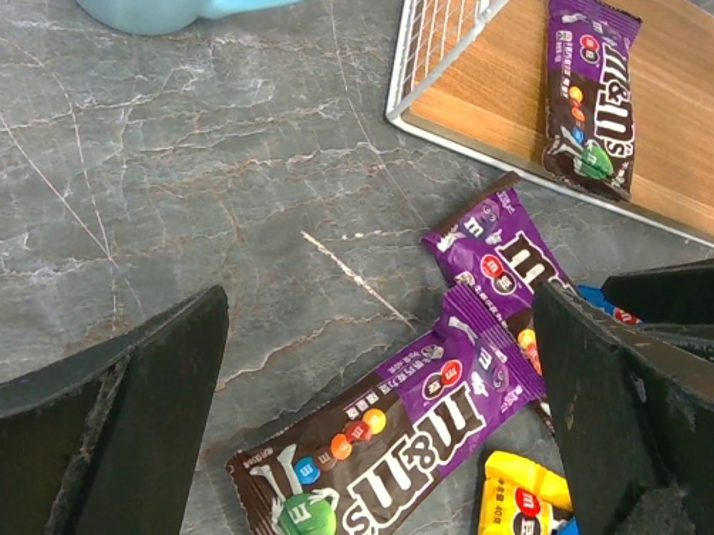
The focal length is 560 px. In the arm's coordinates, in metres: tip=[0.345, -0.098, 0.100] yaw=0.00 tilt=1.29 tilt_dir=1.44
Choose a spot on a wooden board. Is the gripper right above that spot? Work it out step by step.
Wooden board: at (707, 177)
Where the gripper would land: (290, 350)
Gap right in the picture ≈ 0.261 m
Gap up in the picture ≈ 0.124 m
Picture right, in the arm's axes = (cos(yaw), sin(yaw)) = (cos(0.00), sin(0.00)) = (1.000, 0.000)
Picture up, in the arm's axes = (-sin(yaw), cos(yaw)) = (0.000, 1.000)
Move = gap right × picture right + gap up × picture up = 0.261 × (1.000, 0.000) + 0.124 × (0.000, 1.000) = (0.261, 0.124) m
Target = tip + move = (0.345, -0.098) + (0.261, 0.124) = (0.606, 0.026) m
Distance to move = √(0.261² + 0.124²) = 0.289 m
Lined up (within 0.02 m)? 0.289 ≥ 0.02, so no
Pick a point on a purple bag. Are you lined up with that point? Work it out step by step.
Purple bag: at (334, 483)
Where the gripper would land: (290, 350)
Gap right in the picture ≈ 0.015 m
Gap up in the picture ≈ -0.049 m
Picture right, in the arm's axes = (cos(yaw), sin(yaw)) = (cos(0.00), sin(0.00)) = (1.000, 0.000)
Picture up, in the arm's axes = (-sin(yaw), cos(yaw)) = (0.000, 1.000)
Move = gap right × picture right + gap up × picture up = 0.015 × (1.000, 0.000) + (-0.049) × (0.000, 1.000) = (0.015, -0.049) m
Target = tip + move = (0.345, -0.098) + (0.015, -0.049) = (0.360, -0.147) m
Distance to move = √(0.015² + (-0.049)²) = 0.051 m
Lined up (within 0.02 m)? 0.051 ≥ 0.02, so no
